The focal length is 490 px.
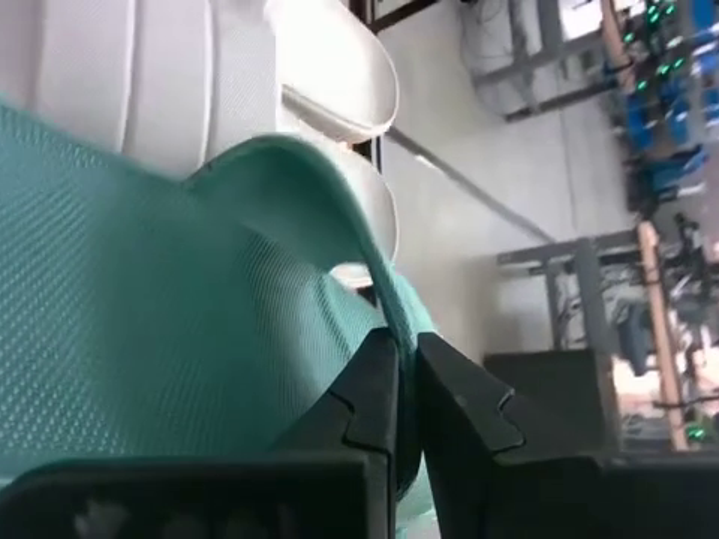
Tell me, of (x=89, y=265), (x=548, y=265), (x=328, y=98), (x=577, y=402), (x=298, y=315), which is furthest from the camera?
(x=548, y=265)

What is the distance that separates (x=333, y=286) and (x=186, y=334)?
0.162 feet

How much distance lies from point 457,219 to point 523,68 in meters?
1.25

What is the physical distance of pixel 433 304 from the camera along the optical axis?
2329 mm

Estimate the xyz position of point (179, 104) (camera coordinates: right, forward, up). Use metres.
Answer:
(-0.055, 0.150, 0.051)

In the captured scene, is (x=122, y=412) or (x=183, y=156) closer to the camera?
(x=122, y=412)

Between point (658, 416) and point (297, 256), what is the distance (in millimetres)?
3024

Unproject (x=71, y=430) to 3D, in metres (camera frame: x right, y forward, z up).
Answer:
(-0.061, 0.104, -0.034)

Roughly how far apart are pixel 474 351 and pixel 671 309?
1148mm

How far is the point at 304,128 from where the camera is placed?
23.2cm

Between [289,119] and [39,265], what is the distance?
135mm

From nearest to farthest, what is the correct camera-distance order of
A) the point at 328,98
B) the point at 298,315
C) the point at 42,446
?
1. the point at 42,446
2. the point at 298,315
3. the point at 328,98

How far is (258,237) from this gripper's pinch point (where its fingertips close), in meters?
0.07

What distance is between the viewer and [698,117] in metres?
3.94

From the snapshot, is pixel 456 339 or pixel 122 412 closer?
pixel 122 412

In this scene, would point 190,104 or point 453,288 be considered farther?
point 453,288

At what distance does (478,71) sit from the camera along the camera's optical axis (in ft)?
10.57

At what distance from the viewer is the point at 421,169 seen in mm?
2418

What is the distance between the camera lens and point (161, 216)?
142 millimetres

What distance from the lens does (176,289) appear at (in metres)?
0.14

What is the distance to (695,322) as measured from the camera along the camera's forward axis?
2841 millimetres

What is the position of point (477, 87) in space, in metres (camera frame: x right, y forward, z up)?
(0.770, 3.160, 1.191)

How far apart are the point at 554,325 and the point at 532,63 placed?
167.4cm

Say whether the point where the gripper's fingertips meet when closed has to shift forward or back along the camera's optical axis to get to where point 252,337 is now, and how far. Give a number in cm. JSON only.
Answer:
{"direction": "forward", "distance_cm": 3.0}

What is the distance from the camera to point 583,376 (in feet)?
7.49

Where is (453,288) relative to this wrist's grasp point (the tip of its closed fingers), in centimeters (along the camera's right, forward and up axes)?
(46.9, 239.8, -7.7)

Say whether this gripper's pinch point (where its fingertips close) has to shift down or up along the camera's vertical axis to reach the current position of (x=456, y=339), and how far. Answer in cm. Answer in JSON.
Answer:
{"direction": "down", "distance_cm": 33.2}
